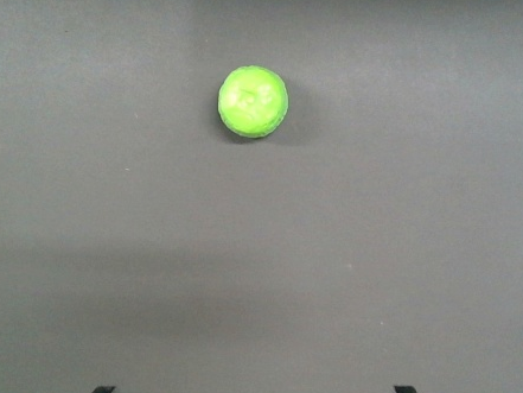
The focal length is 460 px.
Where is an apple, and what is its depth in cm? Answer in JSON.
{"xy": [252, 100], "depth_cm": 45.2}
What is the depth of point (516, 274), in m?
0.56
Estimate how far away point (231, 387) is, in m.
0.61
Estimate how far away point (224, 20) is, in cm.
50.3
